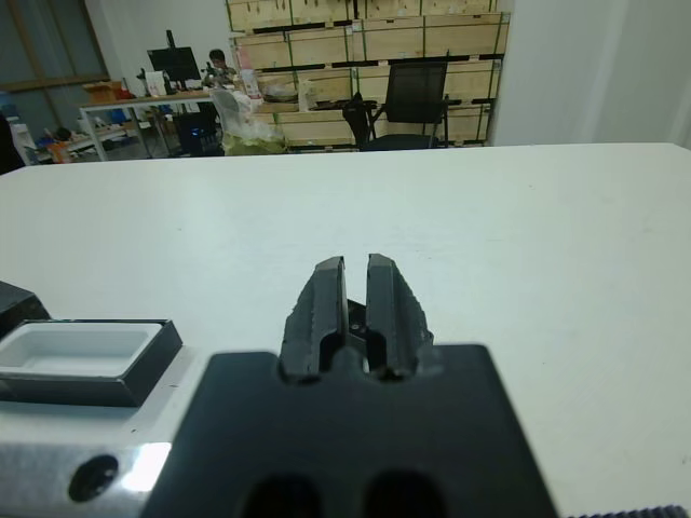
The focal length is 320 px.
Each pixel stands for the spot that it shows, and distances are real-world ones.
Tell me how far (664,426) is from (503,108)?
7.836ft

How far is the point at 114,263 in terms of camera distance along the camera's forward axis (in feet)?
0.978

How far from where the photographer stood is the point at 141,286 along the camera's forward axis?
0.870 feet

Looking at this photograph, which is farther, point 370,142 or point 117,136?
point 117,136

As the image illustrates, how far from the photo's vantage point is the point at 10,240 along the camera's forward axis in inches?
14.05

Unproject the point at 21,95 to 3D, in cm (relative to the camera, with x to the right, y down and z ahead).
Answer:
(-288.7, -156.3, 260.5)

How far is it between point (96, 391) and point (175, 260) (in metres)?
0.157

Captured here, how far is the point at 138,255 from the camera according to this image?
12.22 inches

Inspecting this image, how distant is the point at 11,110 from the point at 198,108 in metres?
1.324

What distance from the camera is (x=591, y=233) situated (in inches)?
11.86

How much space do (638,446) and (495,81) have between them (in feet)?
7.928

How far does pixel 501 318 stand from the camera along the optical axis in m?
0.213

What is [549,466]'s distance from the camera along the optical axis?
13.5 cm

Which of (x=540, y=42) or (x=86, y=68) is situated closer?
(x=540, y=42)

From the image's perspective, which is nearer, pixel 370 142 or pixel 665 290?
pixel 665 290

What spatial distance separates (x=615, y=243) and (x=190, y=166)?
2.045 ft

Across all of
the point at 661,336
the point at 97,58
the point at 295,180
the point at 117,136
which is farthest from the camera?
the point at 97,58

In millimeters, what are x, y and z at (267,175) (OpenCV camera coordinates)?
(-140, -160, 503)

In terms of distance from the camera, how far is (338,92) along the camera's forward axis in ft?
6.583

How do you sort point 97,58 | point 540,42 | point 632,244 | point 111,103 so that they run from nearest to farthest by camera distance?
point 632,244 < point 540,42 < point 111,103 < point 97,58

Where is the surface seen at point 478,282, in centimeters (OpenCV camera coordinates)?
(9.4, 0.4, 24.7)

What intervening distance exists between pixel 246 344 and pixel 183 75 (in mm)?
3010

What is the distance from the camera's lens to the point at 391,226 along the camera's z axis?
33.6cm
